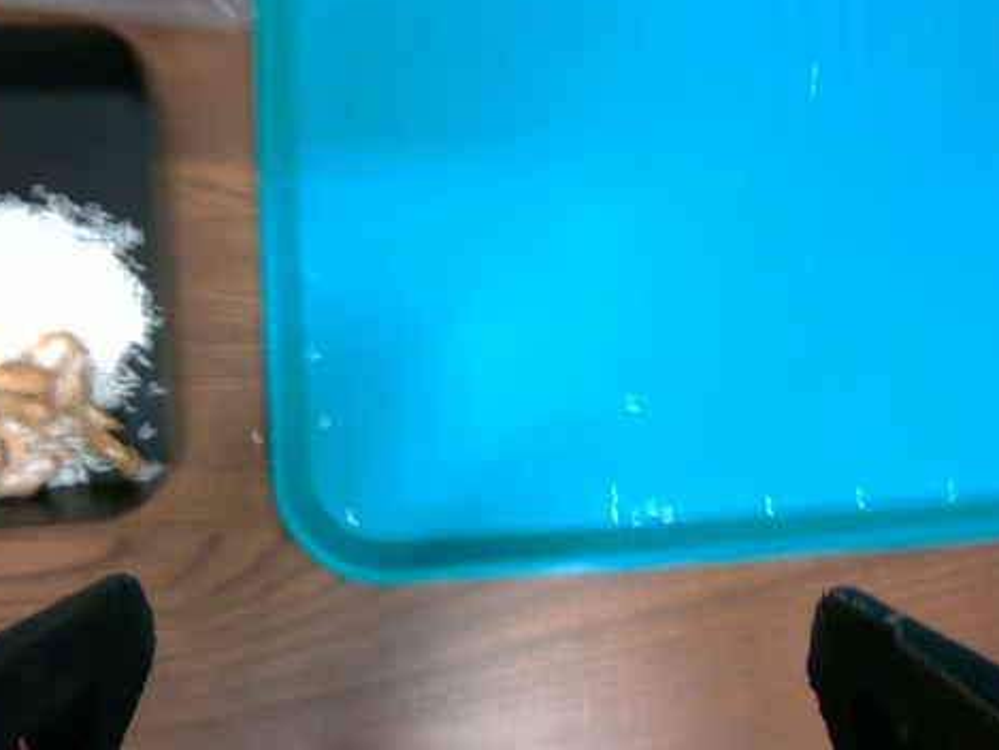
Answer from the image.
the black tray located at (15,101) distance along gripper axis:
24 centimeters
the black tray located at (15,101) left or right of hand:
left
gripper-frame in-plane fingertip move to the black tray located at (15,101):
20 centimeters to the left, then 5 centimeters up
